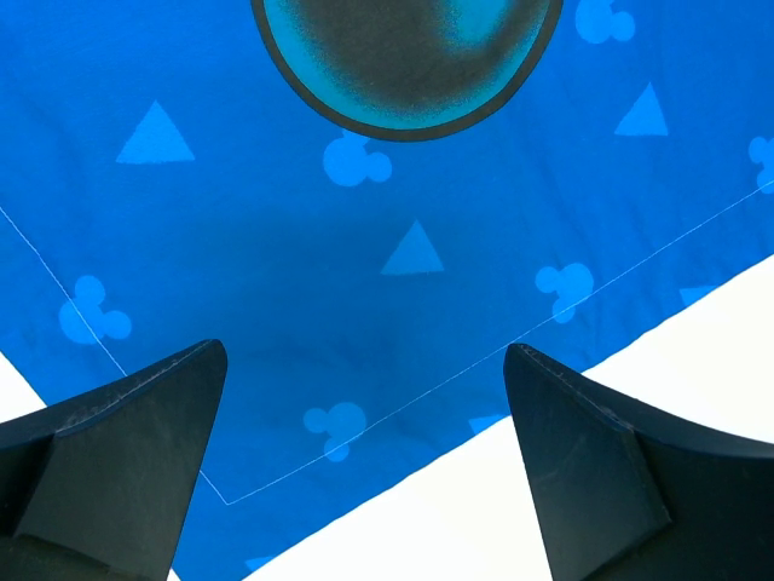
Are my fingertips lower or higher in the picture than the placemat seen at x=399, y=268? lower
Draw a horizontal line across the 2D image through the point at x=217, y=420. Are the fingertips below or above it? above
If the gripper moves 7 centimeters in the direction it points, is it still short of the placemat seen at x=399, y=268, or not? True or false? true
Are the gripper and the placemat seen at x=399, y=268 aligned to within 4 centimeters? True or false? false
